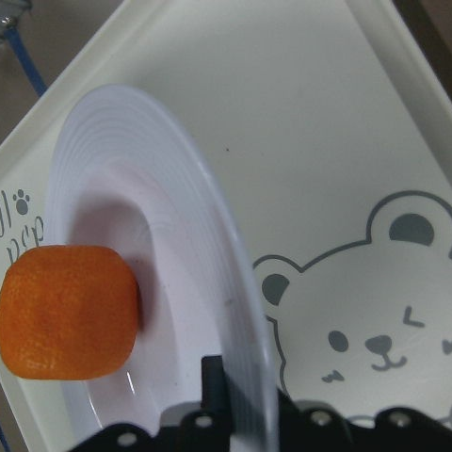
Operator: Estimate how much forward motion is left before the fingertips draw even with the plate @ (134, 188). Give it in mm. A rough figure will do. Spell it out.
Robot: Forty-seven millimetres
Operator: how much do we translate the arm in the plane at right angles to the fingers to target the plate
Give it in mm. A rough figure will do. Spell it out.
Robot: Left by forty-three millimetres; up by seventy millimetres
